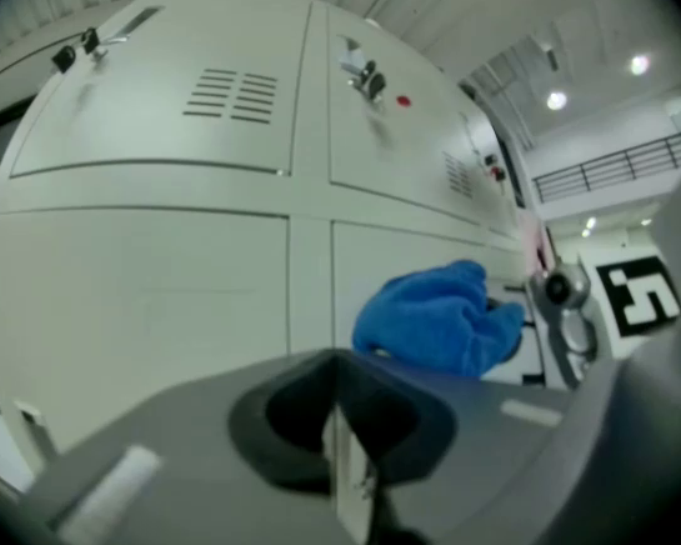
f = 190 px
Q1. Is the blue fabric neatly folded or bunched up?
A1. It is bunched up in a loose heap.

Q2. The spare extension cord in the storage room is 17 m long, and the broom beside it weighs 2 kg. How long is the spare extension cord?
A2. 17 m

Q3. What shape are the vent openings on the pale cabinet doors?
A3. They are thin, narrow horizontal slots.

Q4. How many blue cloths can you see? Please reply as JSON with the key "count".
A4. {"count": 1}

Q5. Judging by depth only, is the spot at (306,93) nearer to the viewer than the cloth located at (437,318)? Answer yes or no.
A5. No.

